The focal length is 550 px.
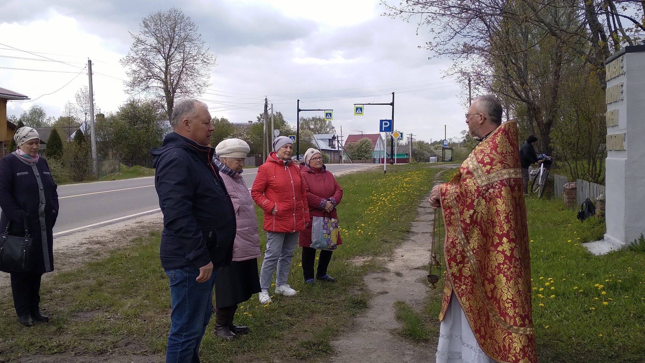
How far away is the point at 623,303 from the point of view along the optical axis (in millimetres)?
5327

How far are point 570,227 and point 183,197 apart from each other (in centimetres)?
808

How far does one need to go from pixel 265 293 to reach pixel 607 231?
5333 mm

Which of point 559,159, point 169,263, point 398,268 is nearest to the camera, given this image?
point 169,263

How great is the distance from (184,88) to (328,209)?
4343 centimetres

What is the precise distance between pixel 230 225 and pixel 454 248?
1.55 meters

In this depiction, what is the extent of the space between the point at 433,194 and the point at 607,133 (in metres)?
5.55

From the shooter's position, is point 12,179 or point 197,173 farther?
point 12,179

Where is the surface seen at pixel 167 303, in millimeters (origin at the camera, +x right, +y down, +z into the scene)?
(-1627, 1284, 5820)

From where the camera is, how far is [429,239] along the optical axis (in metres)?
10.1

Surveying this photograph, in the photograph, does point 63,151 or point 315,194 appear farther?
point 63,151

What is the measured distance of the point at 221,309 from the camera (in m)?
4.83

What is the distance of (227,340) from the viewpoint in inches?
188

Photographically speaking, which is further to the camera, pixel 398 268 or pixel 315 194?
pixel 398 268

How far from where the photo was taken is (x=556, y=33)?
10.8 metres

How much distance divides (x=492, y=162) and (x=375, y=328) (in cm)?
223

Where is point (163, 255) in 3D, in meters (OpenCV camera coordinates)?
(-0.96, 0.45, 3.35)

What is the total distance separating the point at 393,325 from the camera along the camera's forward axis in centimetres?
529

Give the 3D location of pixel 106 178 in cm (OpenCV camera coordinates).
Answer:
(-1250, -19, 3191)

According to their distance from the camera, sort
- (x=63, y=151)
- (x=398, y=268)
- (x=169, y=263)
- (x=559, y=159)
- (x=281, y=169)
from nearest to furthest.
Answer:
1. (x=169, y=263)
2. (x=281, y=169)
3. (x=398, y=268)
4. (x=559, y=159)
5. (x=63, y=151)

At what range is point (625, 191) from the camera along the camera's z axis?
7.36 metres

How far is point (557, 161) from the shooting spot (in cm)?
1609

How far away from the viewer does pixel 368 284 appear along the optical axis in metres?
6.82
